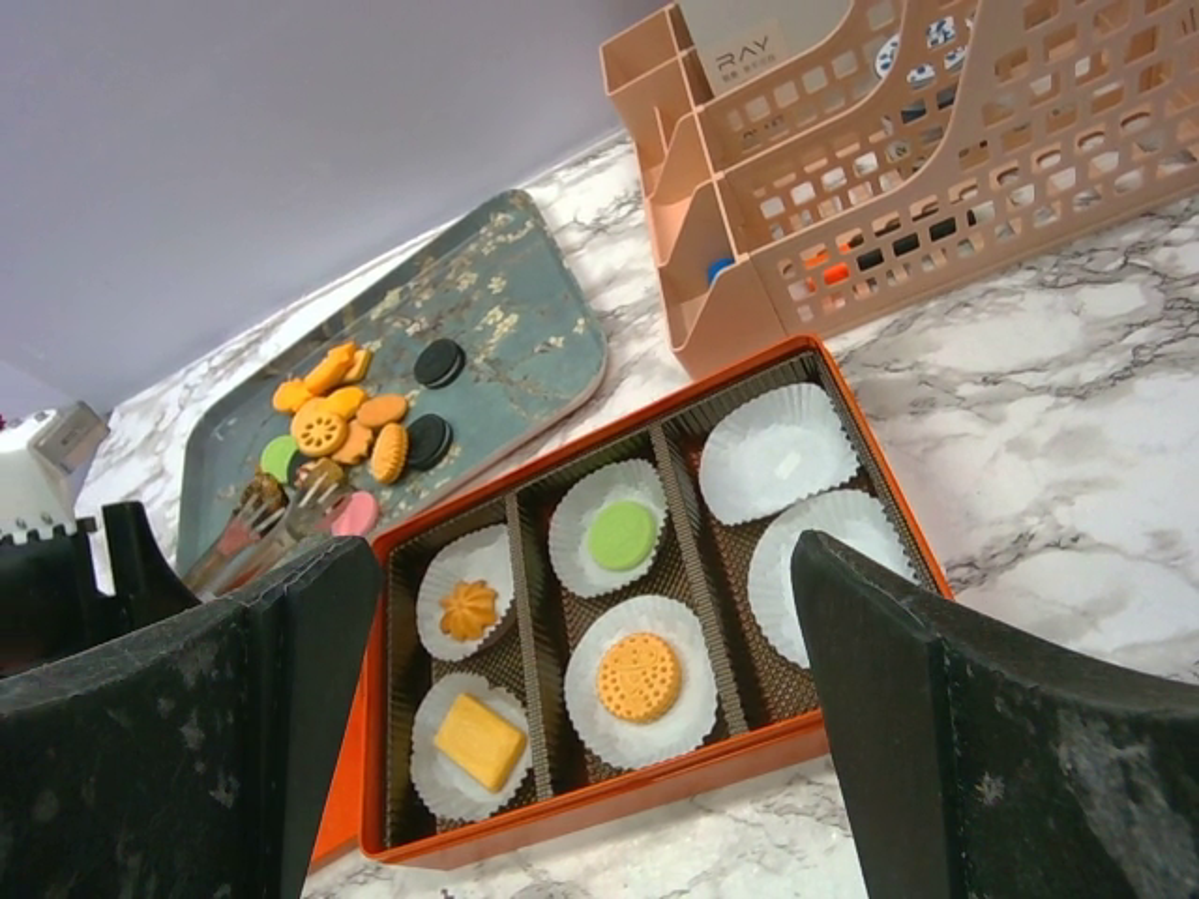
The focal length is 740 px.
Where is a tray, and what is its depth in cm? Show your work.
Location: (398, 682)
Endpoints: (534, 463), (692, 792)
Size in pixels = √((692 - 534)² + (792 - 463)²) = 365 px
True size ≈ 21.1 cm
Depth = focal length × true size / size in pixels = 740 × 21.1 / 365 = 42.8 cm
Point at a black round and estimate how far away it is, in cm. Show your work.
Location: (443, 360)
Endpoints: (420, 383), (457, 345)
Size in pixels = √((457 - 420)² + (383 - 345)²) = 53 px
True size ≈ 4.5 cm
Depth = focal length × true size / size in pixels = 740 × 4.5 / 53 = 62.8 cm
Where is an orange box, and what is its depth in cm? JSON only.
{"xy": [763, 748], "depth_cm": 32.2}
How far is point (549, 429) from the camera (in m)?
0.548
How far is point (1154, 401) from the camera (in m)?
0.357
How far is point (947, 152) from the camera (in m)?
0.368
